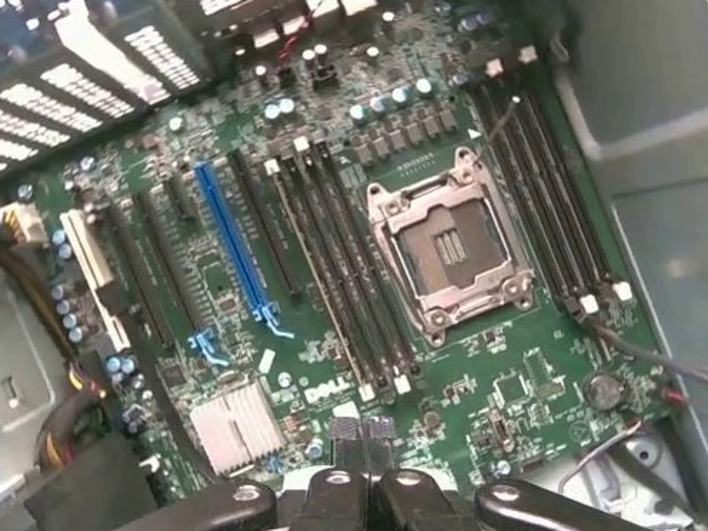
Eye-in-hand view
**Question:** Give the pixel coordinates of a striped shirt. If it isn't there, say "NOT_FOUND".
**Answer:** NOT_FOUND

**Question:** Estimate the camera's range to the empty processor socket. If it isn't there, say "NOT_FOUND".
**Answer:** 33.2 centimeters from the camera.

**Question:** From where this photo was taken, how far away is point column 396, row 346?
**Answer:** Roughly 33.3 centimeters.

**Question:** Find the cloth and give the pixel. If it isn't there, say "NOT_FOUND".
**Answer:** NOT_FOUND

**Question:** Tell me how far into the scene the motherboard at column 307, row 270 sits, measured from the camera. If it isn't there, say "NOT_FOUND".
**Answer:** 33.3 centimeters, roughly.

